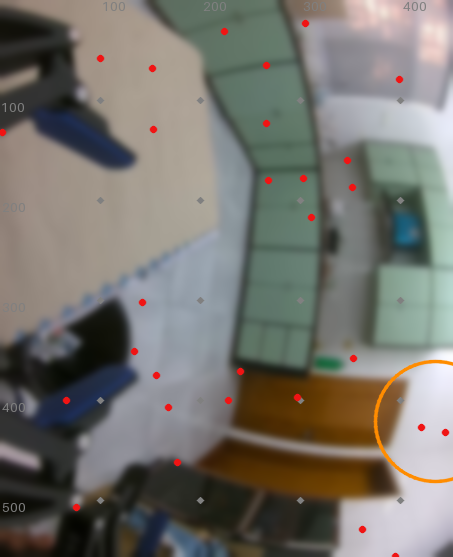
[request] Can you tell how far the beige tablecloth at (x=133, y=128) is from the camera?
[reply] 0.32m
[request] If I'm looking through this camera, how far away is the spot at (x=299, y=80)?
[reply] 1.27m
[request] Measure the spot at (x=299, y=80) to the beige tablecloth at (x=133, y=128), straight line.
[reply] 1.66m
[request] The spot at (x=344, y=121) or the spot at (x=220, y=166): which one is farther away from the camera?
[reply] the spot at (x=344, y=121)
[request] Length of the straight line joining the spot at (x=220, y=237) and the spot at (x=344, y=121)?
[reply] 1.97m
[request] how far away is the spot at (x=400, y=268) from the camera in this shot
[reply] 1.93m
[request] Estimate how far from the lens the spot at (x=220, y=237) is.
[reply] 1.88m
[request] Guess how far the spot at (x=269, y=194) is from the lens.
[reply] 2.49m
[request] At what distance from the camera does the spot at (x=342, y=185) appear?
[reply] 2.69m
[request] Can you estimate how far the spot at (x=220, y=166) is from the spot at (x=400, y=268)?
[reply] 1.92m
